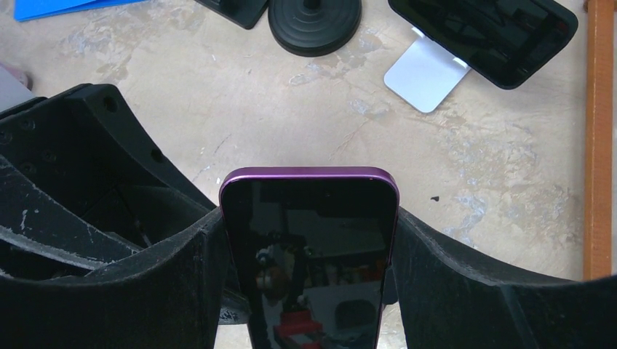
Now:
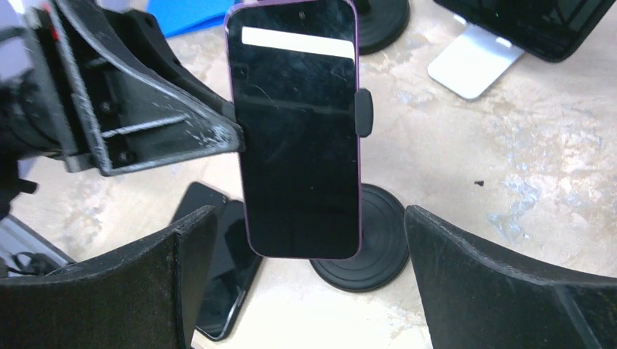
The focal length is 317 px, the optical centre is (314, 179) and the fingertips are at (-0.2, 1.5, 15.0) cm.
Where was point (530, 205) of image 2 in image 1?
[478, 218]
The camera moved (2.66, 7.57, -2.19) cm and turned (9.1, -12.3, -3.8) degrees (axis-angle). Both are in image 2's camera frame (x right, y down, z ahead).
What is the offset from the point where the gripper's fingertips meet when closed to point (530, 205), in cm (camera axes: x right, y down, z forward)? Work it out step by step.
Same point in image 1: (478, 218)
Lens distortion: small
Corrected for the turn = (478, 218) rotated by (-9.1, 12.3, 3.8) degrees = (581, 297)
Disparity in y = 297 - 205 = 92 px
Pixels from centre = 297 - 179 = 118 px
Depth = (focal length × move down - pixels from centre × move ahead) / disparity = (317 × 7.57 - 118 × (-2.19)) / 92 = (2399.69 - (-258.42)) / 92 = 2658.11 / 92 = 28.9 cm
Right of the camera ≈ 19.9 cm
Down from the camera ≈ 2.4 cm
From the fingertips = (right, down, depth) - fingertips = (19.9, 2.4, 28.9) - (-0.2, 1.5, 15.0) = (20.1, 0.9, 13.9) cm
Is that point where the fingertips would close? no
